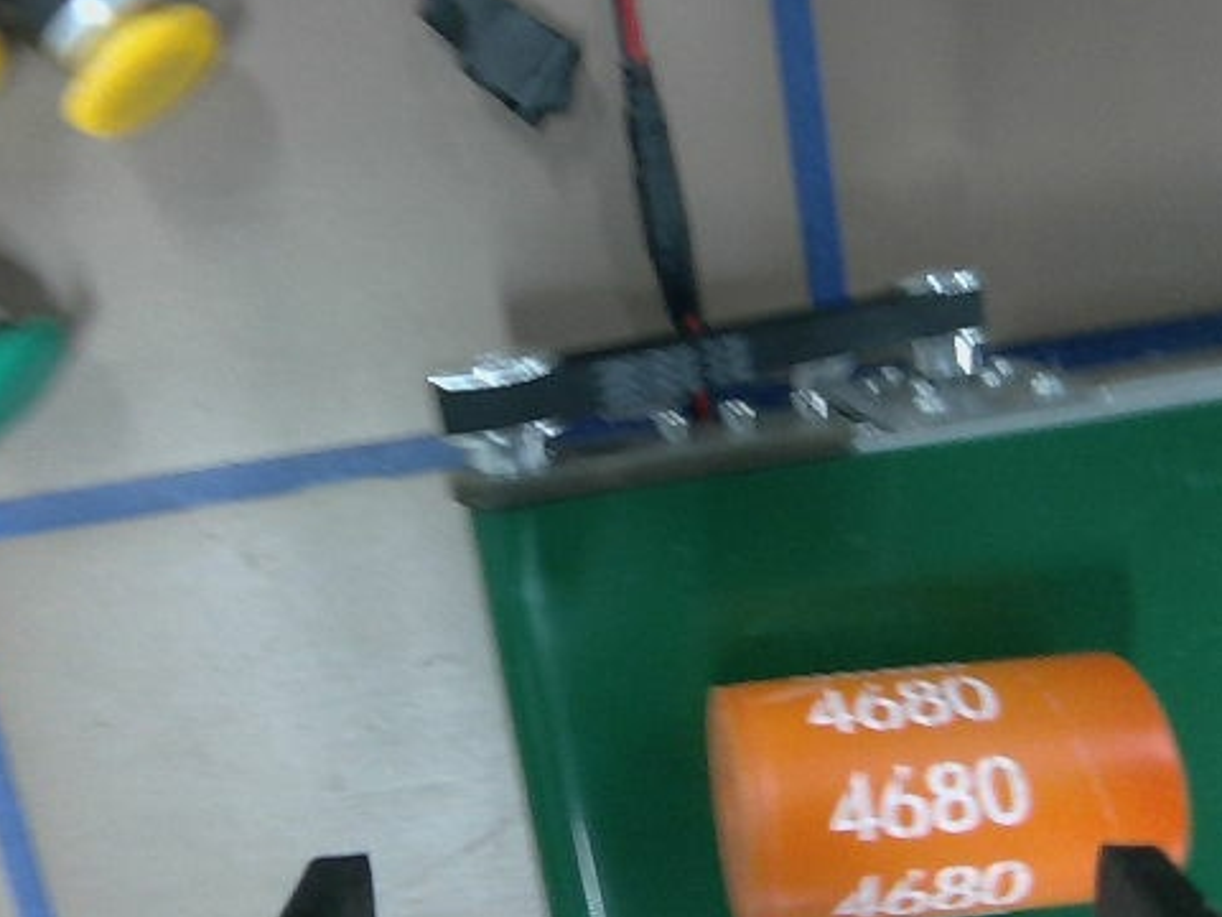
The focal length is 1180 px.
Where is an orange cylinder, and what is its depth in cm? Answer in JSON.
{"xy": [935, 790], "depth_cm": 21.5}
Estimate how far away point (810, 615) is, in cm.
24.3
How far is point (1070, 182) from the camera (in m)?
0.298
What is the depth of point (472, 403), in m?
0.230
